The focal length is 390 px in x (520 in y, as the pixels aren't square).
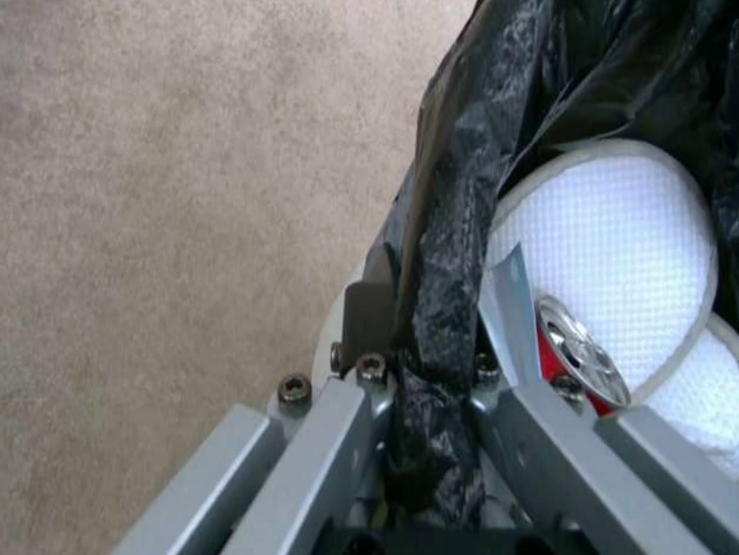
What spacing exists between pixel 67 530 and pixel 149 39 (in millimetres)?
371

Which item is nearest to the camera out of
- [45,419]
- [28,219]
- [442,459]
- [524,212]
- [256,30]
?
[442,459]

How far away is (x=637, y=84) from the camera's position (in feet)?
0.528

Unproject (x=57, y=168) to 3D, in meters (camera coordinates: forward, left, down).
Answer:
(0.352, 0.288, -0.075)

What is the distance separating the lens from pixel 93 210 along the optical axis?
0.356 metres

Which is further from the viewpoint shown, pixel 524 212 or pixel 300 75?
pixel 300 75

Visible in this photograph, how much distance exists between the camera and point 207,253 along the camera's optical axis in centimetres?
39.1

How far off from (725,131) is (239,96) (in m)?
0.439

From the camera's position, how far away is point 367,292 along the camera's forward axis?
4.67 inches

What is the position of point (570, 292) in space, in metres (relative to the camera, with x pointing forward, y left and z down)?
(0.198, -0.103, 0.006)

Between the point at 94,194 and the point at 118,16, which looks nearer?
the point at 94,194

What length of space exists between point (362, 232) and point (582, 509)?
0.426m

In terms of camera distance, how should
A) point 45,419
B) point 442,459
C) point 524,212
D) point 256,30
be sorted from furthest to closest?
point 256,30, point 45,419, point 524,212, point 442,459

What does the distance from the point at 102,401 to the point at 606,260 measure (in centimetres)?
37.3

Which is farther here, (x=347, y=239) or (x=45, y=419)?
(x=347, y=239)

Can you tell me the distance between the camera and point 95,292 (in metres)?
0.338

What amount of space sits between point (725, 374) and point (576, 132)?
0.396ft

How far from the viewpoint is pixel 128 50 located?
0.415 metres

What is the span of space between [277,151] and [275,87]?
0.072m

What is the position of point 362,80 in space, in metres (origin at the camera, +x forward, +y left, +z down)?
(0.557, 0.010, -0.213)

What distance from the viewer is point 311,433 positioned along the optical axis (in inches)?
3.06

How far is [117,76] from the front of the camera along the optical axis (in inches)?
15.80

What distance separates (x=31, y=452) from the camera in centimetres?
29.2
